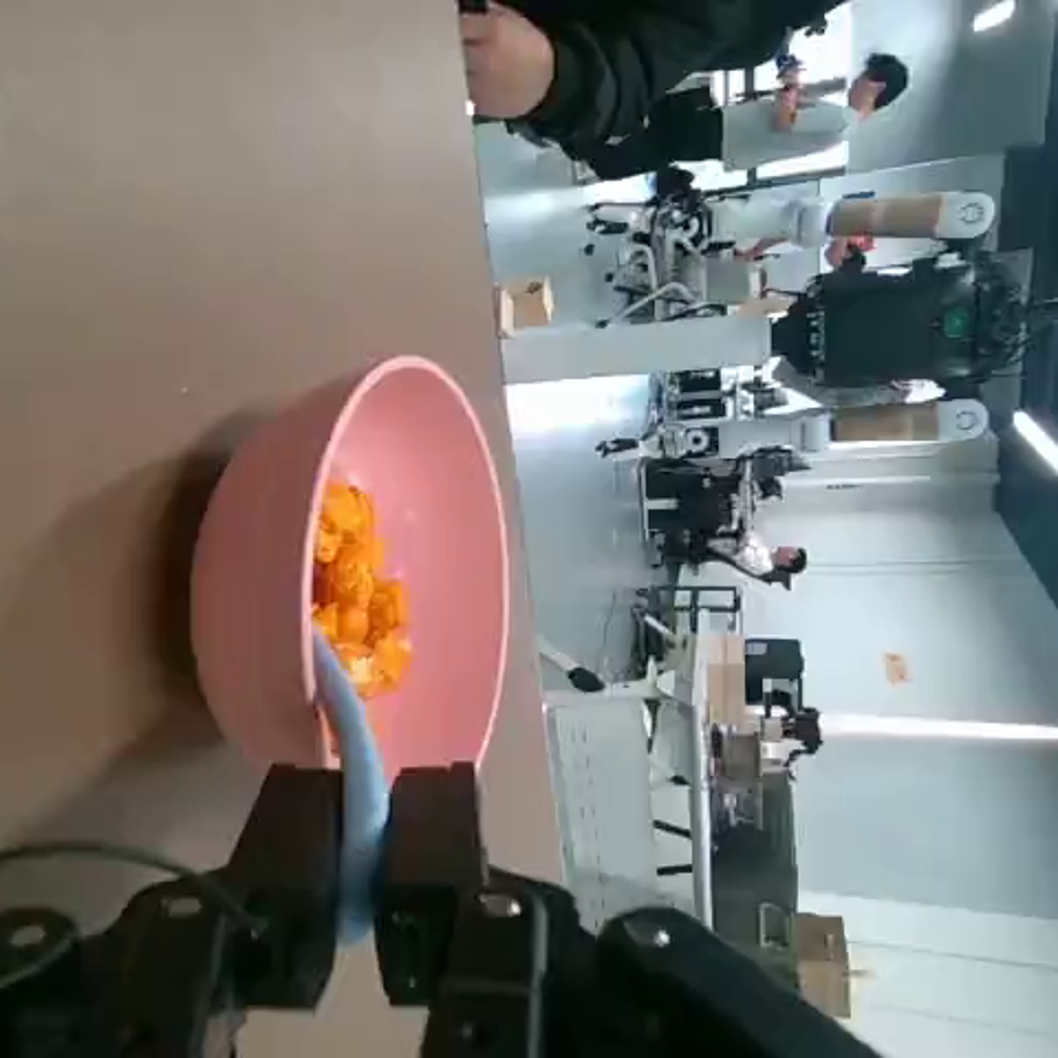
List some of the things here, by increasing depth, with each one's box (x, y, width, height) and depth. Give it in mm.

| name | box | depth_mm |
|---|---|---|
| pink bowl | [192, 357, 317, 421] | 270 |
| orange food piece | [313, 483, 99, 216] | 276 |
| white desk | [503, 315, 268, 69] | 2098 |
| cardboard box | [496, 278, 57, 59] | 2213 |
| cardboard box | [708, 633, 41, 97] | 2401 |
| cardboard box | [721, 730, 42, 55] | 2408 |
| white desk | [544, 635, 170, 293] | 2527 |
| cardboard box | [794, 913, 57, 105] | 2678 |

